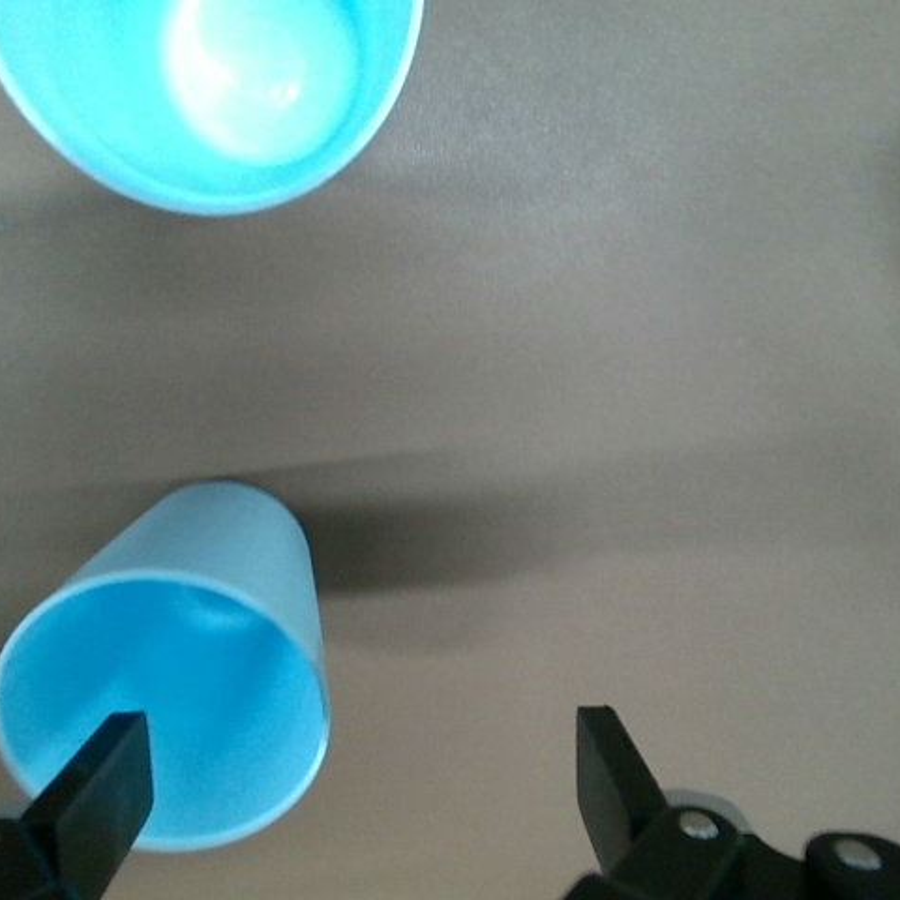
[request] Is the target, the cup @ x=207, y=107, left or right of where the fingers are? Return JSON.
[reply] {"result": "left"}
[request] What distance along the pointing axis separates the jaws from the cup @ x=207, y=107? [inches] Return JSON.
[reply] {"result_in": 2.1}
